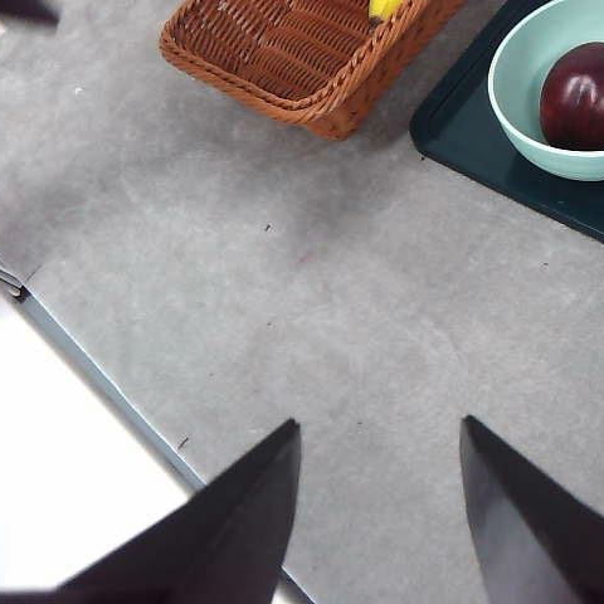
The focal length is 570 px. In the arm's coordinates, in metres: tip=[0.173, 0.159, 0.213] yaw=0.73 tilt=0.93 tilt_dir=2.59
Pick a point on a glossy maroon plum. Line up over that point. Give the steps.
Glossy maroon plum: at (597, 95)
Where the gripper would land: (508, 538)
Offset right in the image ≈ 0.077 m
Offset up in the image ≈ 0.210 m
Image right, in the arm's axes = (cos(yaw), sin(yaw)) = (cos(0.73), sin(0.73)) = (0.745, 0.667)
Image up, in the arm's axes = (-sin(yaw), cos(yaw)) = (-0.667, 0.745)
Move = offset right × image right + offset up × image up = 0.077 × (0.745, 0.667) + 0.210 × (-0.667, 0.745) = (-0.083, 0.208) m
New position = tip + move = (0.173, 0.159) + (-0.083, 0.208) = (0.090, 0.367) m
Distance to move = √((-0.083)² + 0.208²) = 0.224 m
Lined up before the move (within 0.02 m)? 0.224 ≥ 0.02, so no
